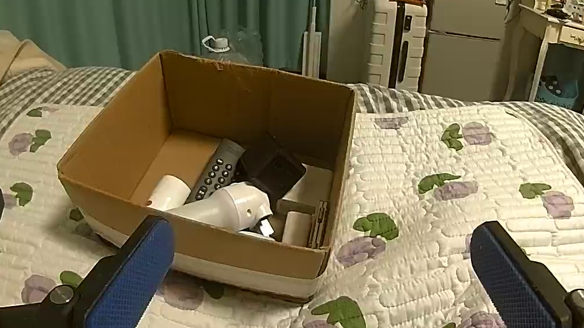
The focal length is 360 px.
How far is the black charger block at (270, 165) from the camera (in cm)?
32.4
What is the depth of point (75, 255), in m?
0.230
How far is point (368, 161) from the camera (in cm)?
39.8
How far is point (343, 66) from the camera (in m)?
2.169
